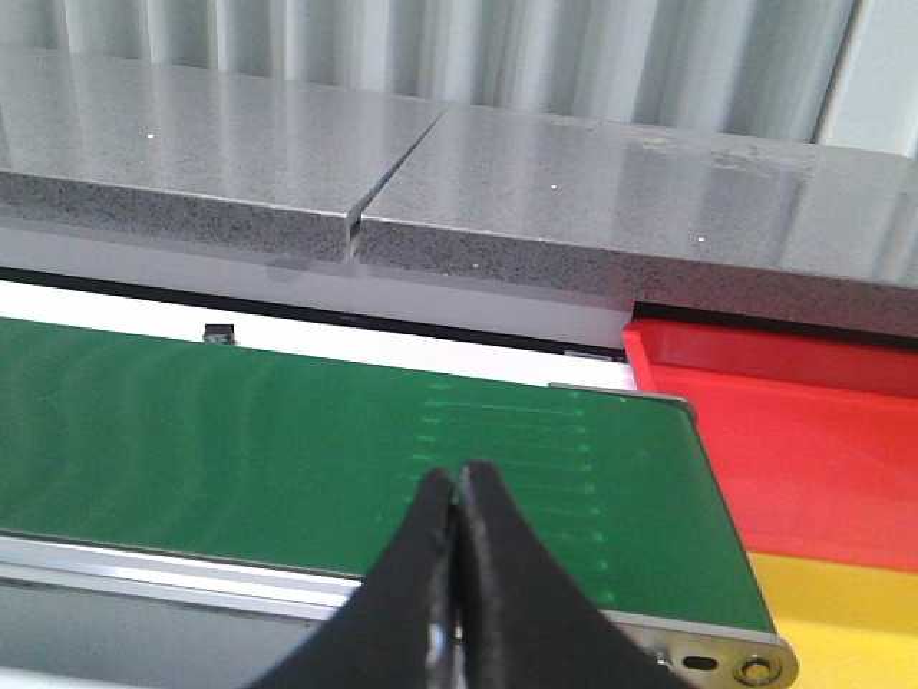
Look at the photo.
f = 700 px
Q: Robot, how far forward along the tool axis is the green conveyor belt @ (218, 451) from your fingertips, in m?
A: It's 0.167 meters.
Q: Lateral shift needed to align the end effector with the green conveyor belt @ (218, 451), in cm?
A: 10.5 centimeters left, approximately.
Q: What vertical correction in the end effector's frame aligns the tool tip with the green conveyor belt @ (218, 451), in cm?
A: It's 8.5 centimeters down.
